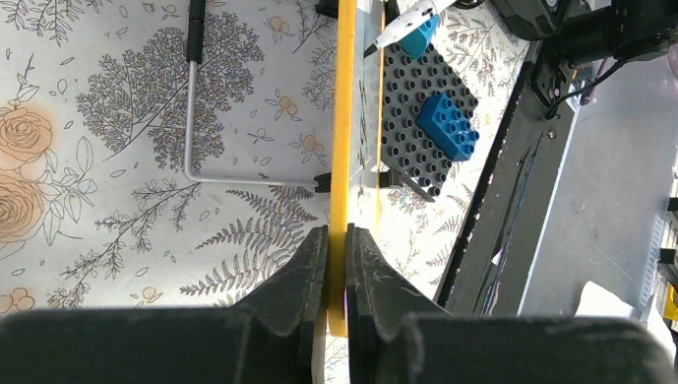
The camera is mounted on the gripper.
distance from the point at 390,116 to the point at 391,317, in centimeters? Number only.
31.3
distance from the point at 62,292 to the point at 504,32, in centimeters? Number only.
50.1
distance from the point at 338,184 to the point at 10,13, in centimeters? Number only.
22.1
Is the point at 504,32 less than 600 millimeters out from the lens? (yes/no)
yes
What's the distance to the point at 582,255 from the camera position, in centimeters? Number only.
59.2
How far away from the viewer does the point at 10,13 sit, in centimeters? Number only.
22.9
